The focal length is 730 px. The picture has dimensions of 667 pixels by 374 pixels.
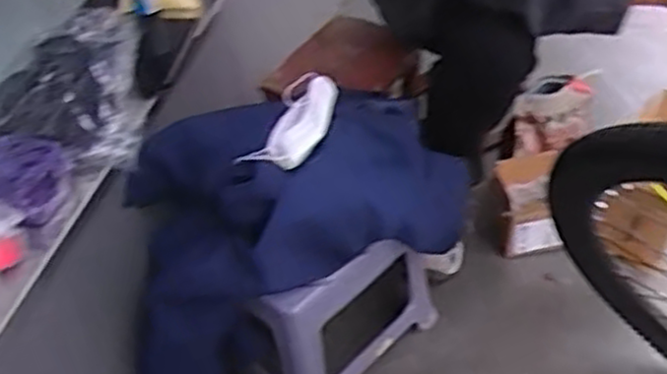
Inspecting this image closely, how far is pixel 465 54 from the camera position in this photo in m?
1.06

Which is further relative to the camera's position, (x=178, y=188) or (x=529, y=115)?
(x=529, y=115)

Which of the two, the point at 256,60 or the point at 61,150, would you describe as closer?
the point at 61,150

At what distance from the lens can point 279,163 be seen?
3.065 ft

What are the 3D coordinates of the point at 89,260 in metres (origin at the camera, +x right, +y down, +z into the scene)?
(-0.294, 0.088, 0.876)

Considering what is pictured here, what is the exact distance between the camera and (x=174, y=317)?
954mm

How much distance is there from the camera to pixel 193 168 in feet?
3.22

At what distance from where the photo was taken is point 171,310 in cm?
94.6

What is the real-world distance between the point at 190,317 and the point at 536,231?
0.61 meters

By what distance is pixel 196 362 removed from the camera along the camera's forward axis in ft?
3.33

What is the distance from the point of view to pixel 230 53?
6.340ft

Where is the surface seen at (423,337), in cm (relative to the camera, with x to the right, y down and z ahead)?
(14.3, 24.0, 116.4)

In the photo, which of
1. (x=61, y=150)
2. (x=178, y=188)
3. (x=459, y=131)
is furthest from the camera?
(x=459, y=131)

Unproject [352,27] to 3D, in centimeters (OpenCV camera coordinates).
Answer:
(3.4, -28.7, 130.6)

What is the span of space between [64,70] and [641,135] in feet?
2.15

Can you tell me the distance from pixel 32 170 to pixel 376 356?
1.833 ft

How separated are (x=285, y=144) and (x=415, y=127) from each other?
218 millimetres

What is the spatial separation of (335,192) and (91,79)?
325 mm

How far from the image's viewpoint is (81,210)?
0.84 metres

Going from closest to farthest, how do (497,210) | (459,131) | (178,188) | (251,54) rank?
(178,188)
(459,131)
(497,210)
(251,54)

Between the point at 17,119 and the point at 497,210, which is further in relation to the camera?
the point at 497,210

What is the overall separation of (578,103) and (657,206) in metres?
0.23

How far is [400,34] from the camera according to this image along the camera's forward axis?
1215 mm
